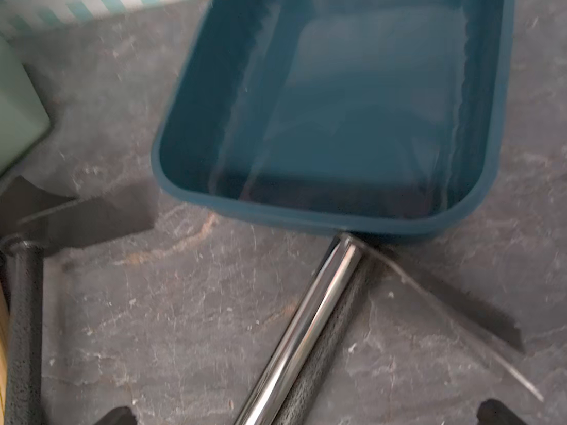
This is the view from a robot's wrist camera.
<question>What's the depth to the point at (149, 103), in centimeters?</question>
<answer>about 42.5 cm</answer>
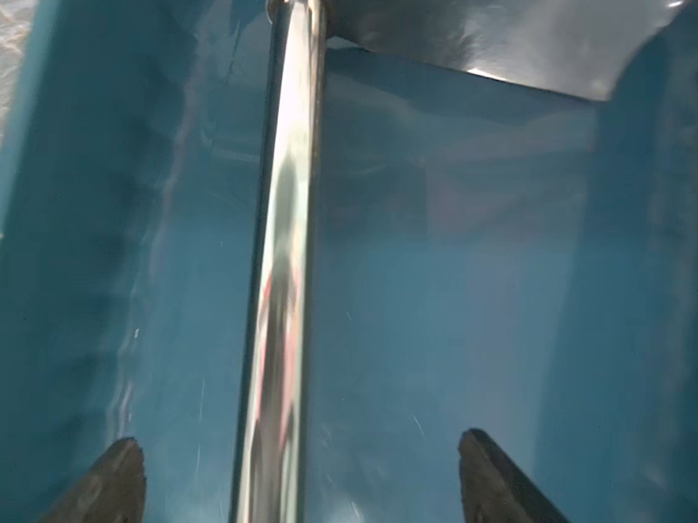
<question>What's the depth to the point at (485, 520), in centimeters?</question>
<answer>about 9.1 cm</answer>
